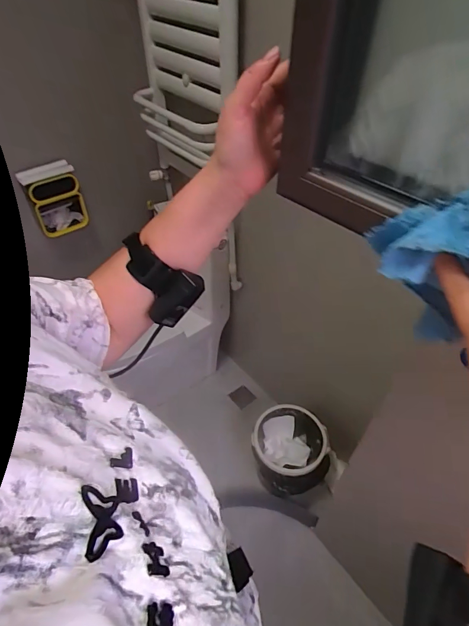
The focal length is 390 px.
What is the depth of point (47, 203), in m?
1.351
